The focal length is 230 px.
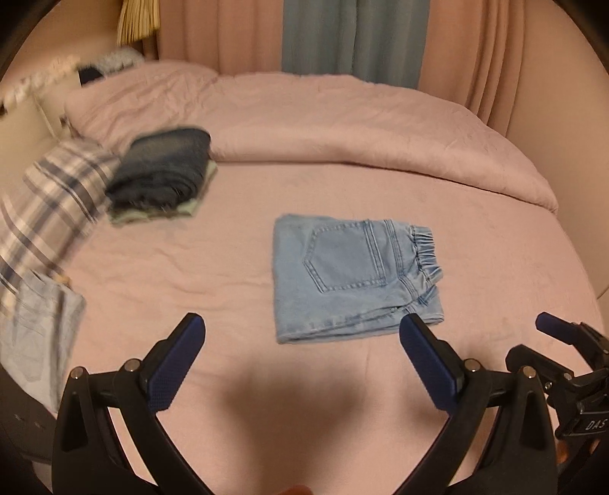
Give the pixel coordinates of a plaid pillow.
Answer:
[50,202]

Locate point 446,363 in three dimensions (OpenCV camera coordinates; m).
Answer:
(0.052, 0.042, 0.068)

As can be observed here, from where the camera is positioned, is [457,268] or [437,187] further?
[437,187]

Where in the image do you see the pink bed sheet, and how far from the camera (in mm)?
[190,267], 337 mm

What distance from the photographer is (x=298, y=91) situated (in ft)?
2.63

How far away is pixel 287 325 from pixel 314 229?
0.568 ft

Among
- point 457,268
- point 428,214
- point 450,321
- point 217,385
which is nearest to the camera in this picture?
point 217,385

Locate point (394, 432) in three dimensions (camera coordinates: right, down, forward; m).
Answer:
(0.100, 0.209, 0.190)

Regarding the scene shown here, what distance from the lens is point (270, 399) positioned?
0.22 metres

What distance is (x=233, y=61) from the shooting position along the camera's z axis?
3.107ft

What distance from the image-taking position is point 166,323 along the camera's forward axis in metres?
0.27

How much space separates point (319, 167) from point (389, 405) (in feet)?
1.67

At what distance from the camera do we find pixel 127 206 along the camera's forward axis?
39.2 centimetres

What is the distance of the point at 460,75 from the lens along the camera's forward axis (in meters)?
0.86

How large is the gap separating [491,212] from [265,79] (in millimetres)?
1076

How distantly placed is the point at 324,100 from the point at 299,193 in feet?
1.62

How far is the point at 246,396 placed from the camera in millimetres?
220

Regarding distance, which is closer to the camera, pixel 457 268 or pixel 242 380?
pixel 242 380

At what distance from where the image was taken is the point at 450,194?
1.644 feet

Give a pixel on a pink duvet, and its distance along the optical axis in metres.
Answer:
[343, 122], 0.555 metres
